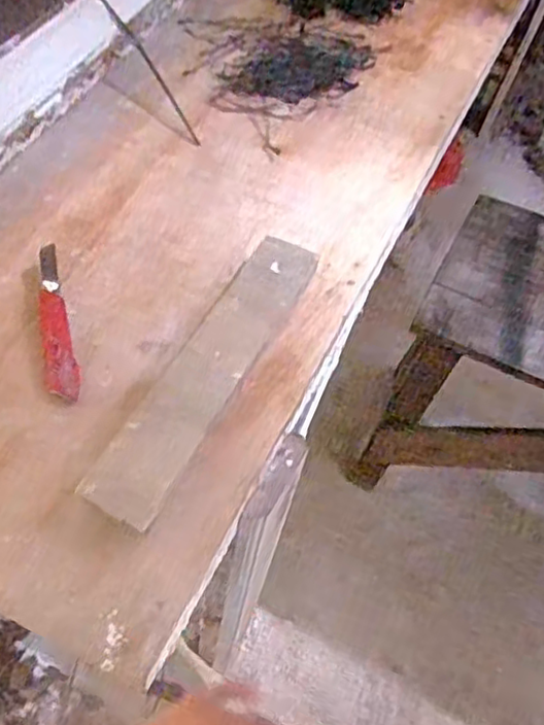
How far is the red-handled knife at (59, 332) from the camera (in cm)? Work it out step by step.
Edges: (47, 244), (65, 401)
Physical span across the line of sight ≈ 16.4 cm
Span in the image = √((65 - 47)² + (401 - 244)²) = 158 px
Focal length ≈ 690 px
Depth = focal length × physical span / span in the image = 690 × 16.4 / 158 = 71.6 cm
